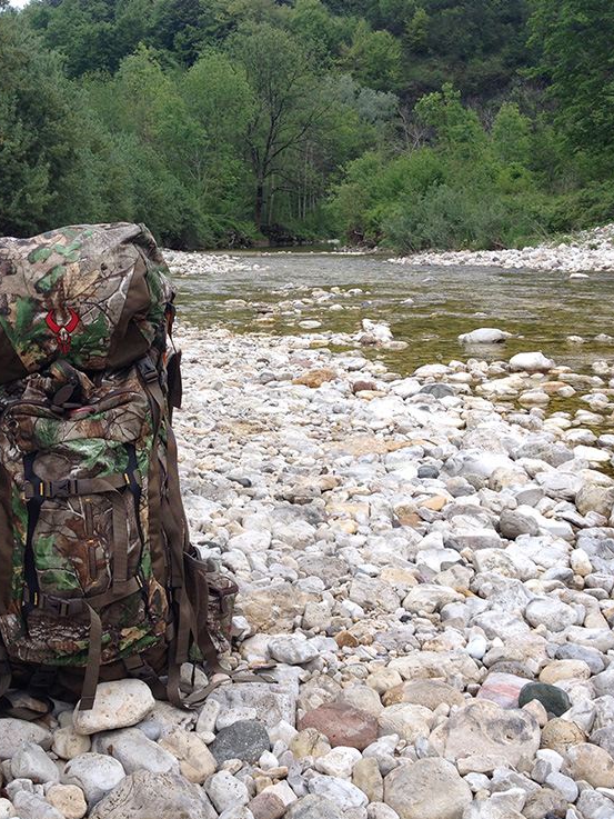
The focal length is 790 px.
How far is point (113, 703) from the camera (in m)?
2.244
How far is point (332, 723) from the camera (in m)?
2.322
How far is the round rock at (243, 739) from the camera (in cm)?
224.4
